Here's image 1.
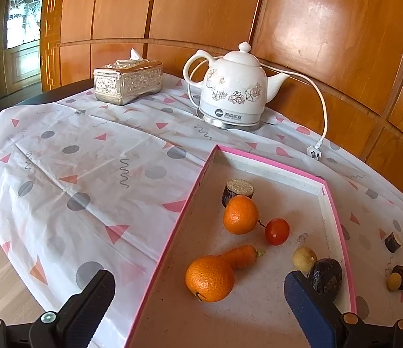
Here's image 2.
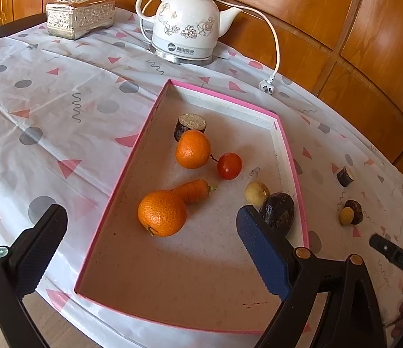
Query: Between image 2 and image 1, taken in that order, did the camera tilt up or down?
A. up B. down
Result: A. up
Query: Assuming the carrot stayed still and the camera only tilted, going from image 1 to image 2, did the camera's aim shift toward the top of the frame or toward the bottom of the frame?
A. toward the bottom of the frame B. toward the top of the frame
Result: A. toward the bottom of the frame
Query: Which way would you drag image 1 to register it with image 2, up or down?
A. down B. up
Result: B. up
